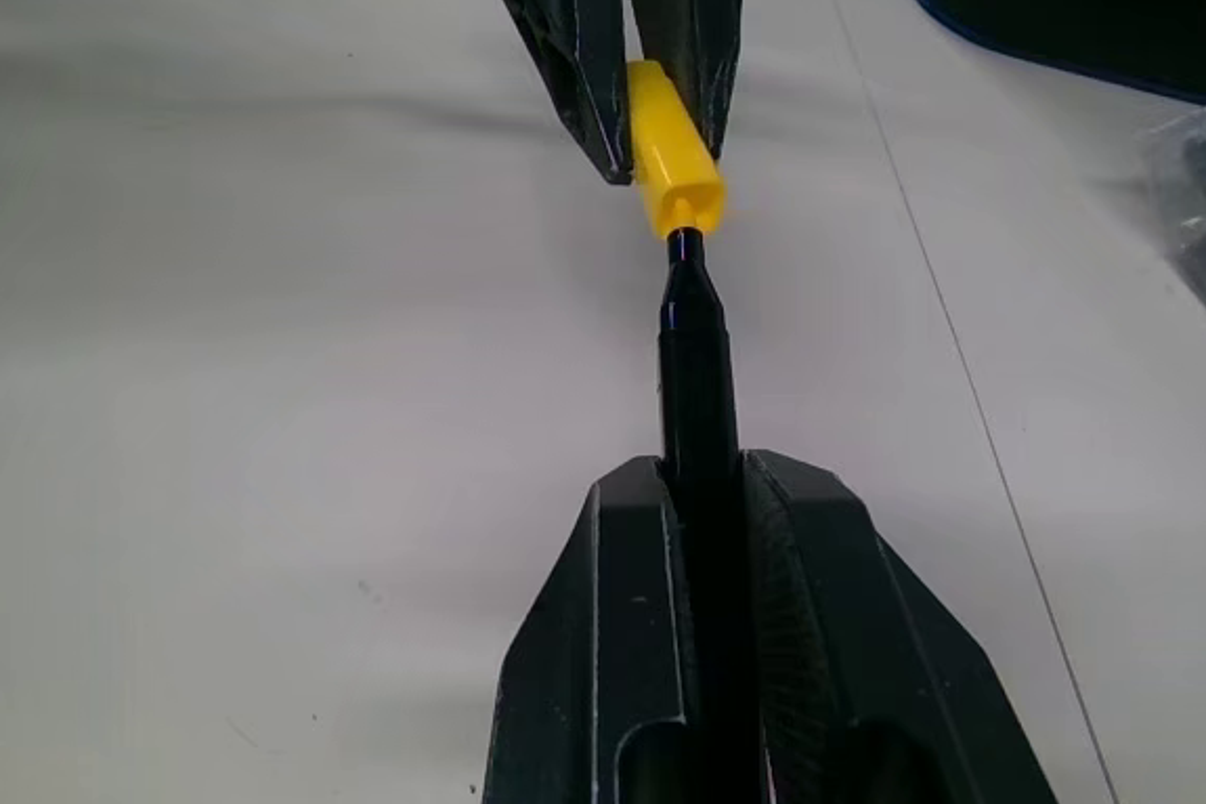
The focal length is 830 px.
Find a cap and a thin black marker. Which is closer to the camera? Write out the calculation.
Cap: at (674, 152), depth ≈ 12.3 cm
Thin black marker: at (695, 370), depth ≈ 9.9 cm
Depths: 9.9 < 12.3
Closer: thin black marker
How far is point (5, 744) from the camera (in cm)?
15.1
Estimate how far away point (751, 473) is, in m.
0.09
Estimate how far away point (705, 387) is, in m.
0.10
